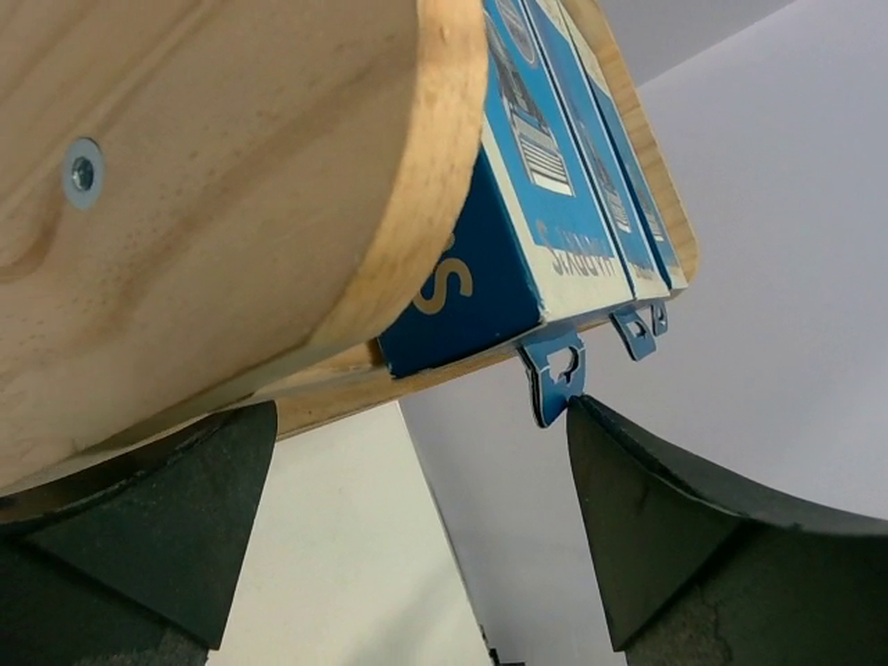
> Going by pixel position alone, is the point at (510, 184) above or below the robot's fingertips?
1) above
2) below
1)
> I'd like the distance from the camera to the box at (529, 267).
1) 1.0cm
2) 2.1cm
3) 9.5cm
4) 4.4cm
3)
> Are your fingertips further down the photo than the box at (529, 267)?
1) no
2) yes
2)
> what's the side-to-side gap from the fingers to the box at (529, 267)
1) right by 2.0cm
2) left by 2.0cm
1)
